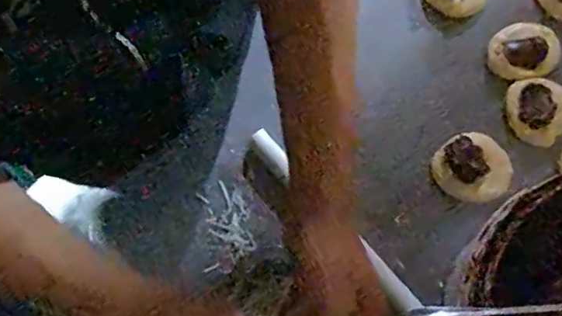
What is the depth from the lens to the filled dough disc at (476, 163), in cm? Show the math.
Opposite edges: (429, 167), (513, 167)
Real span across the view: about 8.2 cm
Span in the image = 513 - 429 = 84 px
Focal length: about 590 px
Distance = focal length * real span / span in the image = 590 * 8.2 / 84 = 57.6 cm
